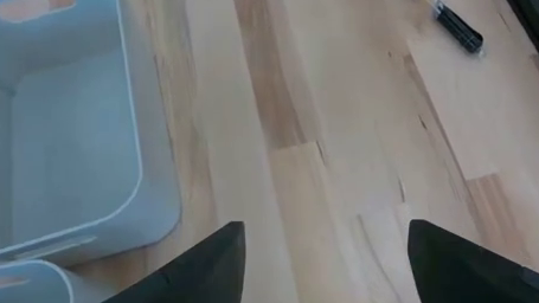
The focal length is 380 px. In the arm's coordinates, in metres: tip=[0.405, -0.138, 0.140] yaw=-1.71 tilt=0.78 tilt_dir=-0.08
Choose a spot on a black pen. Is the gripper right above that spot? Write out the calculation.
Black pen: at (463, 33)
Going straight down, the gripper lands at: (321, 292)
Offset right in the picture: about 0.121 m
Offset up in the picture: about 0.196 m
Picture right, in the arm's axes = (cos(yaw), sin(yaw)) = (cos(-1.71), sin(-1.71)) = (-0.139, -0.990)
Picture up, in the arm's axes = (-sin(yaw), cos(yaw)) = (0.990, -0.139)
Move = offset right * picture right + offset up * picture up = 0.121 * (-0.139, -0.990) + 0.196 * (0.990, -0.139) = (0.177, -0.147) m
Target = tip + move = (0.405, -0.138) + (0.177, -0.147) = (0.582, -0.285) m
Distance to move = sqrt(0.177^2 + (-0.147)^2) = 0.230 m
Lined up (within 0.02 m)? 0.230 >= 0.02, so no
